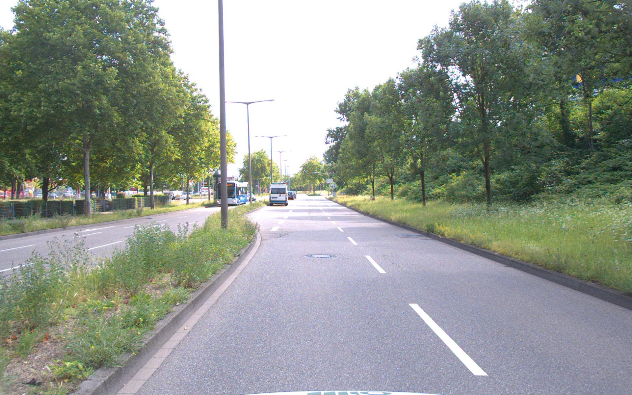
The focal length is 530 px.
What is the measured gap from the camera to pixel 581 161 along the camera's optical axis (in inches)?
1076

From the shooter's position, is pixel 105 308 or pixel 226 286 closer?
pixel 105 308

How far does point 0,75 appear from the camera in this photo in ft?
108

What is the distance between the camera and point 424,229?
2111 cm

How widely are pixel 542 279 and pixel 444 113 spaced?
53.3ft

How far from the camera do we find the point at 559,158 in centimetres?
3029

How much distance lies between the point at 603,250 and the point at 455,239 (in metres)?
5.97

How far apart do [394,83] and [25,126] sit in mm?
25785

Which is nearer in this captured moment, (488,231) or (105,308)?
(105,308)

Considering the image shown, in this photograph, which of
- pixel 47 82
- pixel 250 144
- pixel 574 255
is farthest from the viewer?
pixel 250 144

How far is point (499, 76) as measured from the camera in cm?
2362

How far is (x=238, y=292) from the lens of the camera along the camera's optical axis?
8.48 metres

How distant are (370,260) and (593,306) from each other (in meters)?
5.70

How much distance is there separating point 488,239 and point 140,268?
32.6 ft

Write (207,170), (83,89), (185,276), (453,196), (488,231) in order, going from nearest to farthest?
(185,276), (488,231), (83,89), (453,196), (207,170)

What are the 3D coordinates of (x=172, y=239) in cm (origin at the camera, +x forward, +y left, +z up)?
(991, 277, -80)

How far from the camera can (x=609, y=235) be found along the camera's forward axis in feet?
46.3

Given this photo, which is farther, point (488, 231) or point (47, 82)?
point (47, 82)

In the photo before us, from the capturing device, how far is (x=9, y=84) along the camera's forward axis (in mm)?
34468

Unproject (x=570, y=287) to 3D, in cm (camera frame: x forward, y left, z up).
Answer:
(913, -428, -153)

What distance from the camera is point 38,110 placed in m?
30.9

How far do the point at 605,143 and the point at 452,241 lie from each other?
1531cm

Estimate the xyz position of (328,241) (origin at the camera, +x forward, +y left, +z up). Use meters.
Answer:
(17.56, -0.25, -1.48)
